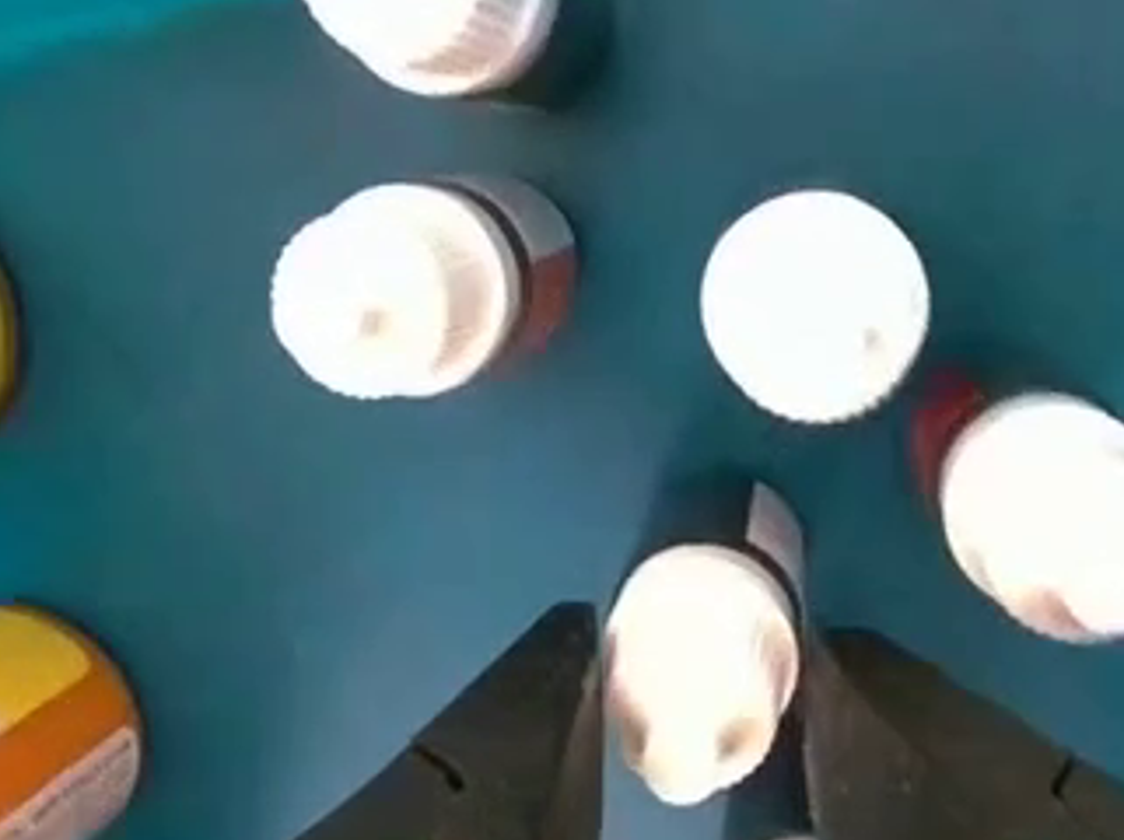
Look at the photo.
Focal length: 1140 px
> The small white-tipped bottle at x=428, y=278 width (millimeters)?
I'd put it at 17 mm.
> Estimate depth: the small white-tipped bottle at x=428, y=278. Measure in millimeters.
I'd estimate 90 mm.
